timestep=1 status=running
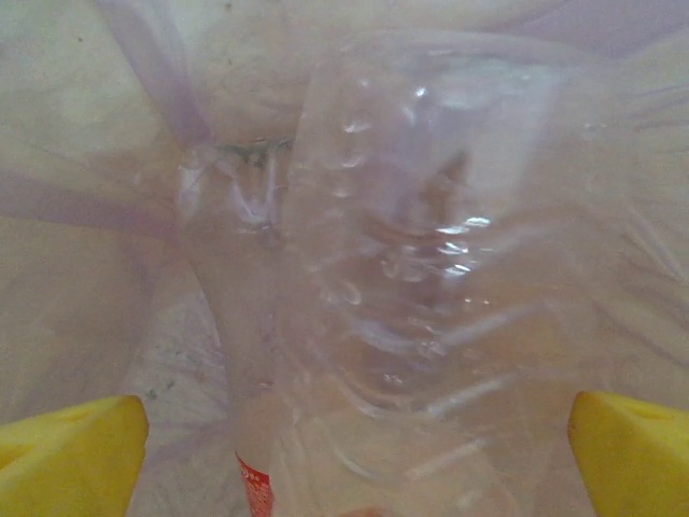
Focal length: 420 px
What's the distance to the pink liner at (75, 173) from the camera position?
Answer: 27.8 cm
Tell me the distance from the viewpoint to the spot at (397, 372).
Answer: 22.8 cm
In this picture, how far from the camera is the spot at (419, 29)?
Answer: 31.9 cm
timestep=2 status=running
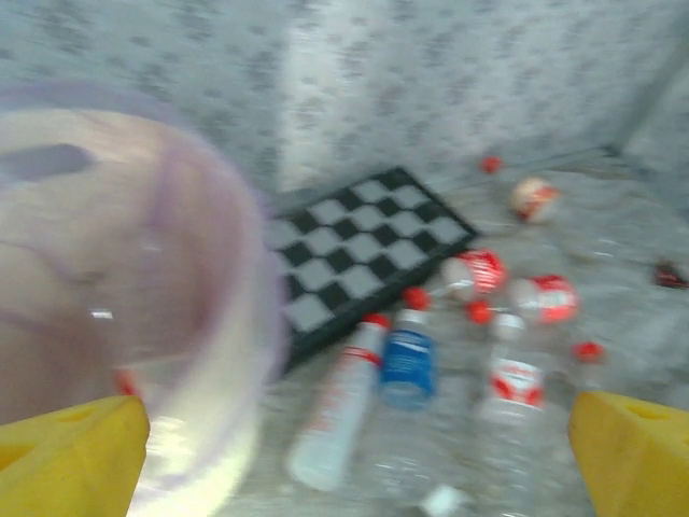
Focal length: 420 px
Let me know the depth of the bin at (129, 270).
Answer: 36.5 cm
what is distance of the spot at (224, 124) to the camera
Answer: 51.4 cm
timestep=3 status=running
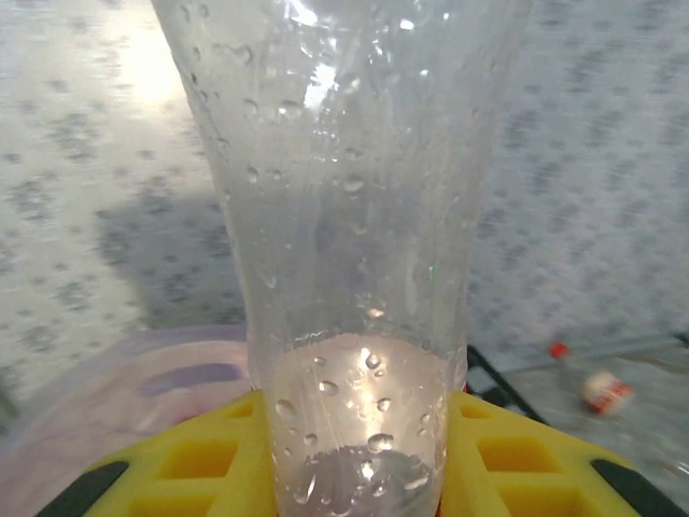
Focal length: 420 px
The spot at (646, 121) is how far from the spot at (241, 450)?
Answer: 63.2 cm
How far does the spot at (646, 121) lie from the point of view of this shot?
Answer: 52.2 cm
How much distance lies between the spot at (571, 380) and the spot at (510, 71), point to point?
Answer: 55.0 cm
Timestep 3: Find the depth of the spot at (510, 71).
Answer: 43.6 cm
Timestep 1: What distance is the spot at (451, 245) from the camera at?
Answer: 26.7 cm
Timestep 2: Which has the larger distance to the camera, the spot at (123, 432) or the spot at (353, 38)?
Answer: the spot at (353, 38)
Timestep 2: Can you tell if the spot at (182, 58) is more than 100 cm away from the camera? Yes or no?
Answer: no
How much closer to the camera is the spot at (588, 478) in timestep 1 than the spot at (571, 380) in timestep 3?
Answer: 64.6 cm
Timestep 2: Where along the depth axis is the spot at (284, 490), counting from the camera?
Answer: 42.6 cm
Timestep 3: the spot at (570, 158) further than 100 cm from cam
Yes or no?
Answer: no
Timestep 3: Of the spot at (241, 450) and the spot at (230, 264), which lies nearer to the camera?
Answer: the spot at (241, 450)
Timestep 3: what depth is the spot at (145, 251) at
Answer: 47.8 cm
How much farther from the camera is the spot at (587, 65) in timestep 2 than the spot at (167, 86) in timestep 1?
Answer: 37.2 cm
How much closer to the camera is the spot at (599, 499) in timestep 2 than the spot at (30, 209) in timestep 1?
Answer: 18.5 cm
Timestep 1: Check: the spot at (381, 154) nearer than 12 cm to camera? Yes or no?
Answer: no
